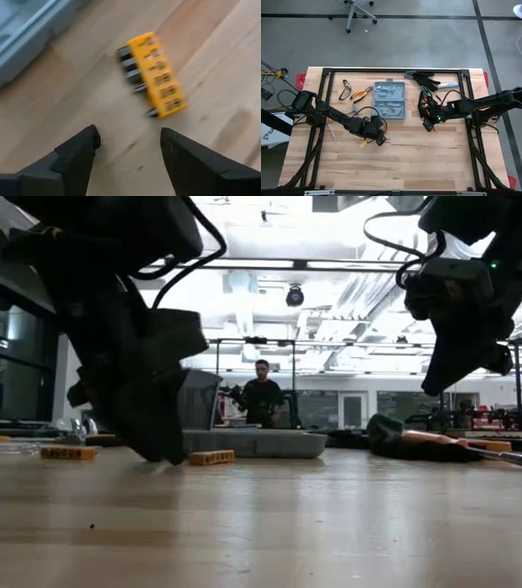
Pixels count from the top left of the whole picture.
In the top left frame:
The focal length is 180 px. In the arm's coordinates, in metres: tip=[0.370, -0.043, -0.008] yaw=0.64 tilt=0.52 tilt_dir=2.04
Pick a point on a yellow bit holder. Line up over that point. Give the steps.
Yellow bit holder: at (156, 73)
Spot straight below the gripper: (126, 135)
Gap right in the image ≈ 0.016 m
Gap up in the image ≈ 0.035 m
Image right, in the arm's axes = (cos(yaw), sin(yaw)) = (cos(0.64), sin(0.64)) = (0.802, 0.597)
Image up, in the arm's axes = (-sin(yaw), cos(yaw)) = (-0.597, 0.802)
Move = gap right × image right + gap up × image up = 0.016 × (0.802, 0.597) + 0.035 × (-0.597, 0.802) = (-0.008, 0.038) m
Goal = tip + move = (0.370, -0.043) + (-0.008, 0.038) = (0.362, -0.005) m
Distance to move = √((-0.008)² + 0.038²) = 0.039 m
Already lined up (within 0.02 m)? 0.039 ≥ 0.02, so no
